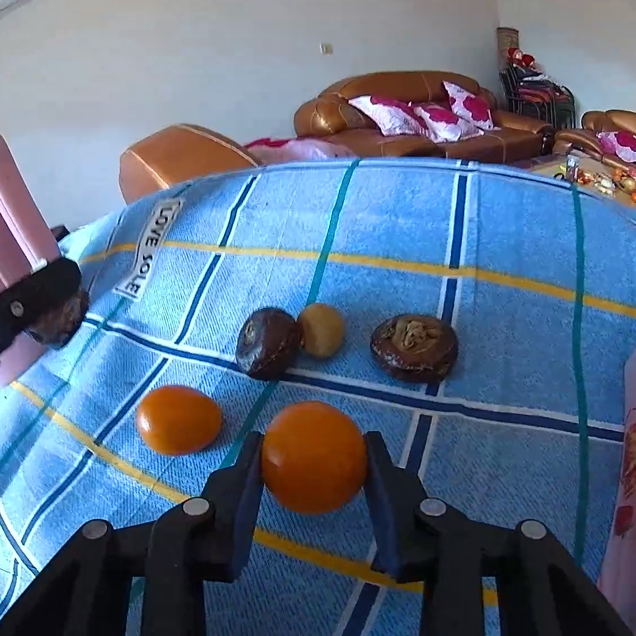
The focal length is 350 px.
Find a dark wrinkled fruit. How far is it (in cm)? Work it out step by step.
Position in the image: (270, 338)
Opposite edges: (251, 377), (284, 311)
Span in pixels = sqrt((284 - 251)^2 + (377 - 311)^2) = 74 px
Physical span ≈ 3.6 cm
Depth = focal length * physical span / span in pixels = 350 * 3.6 / 74 = 17.0 cm
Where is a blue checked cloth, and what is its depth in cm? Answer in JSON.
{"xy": [547, 286], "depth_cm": 15.7}
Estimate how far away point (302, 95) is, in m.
1.912
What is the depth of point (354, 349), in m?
0.180
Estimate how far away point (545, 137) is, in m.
2.008
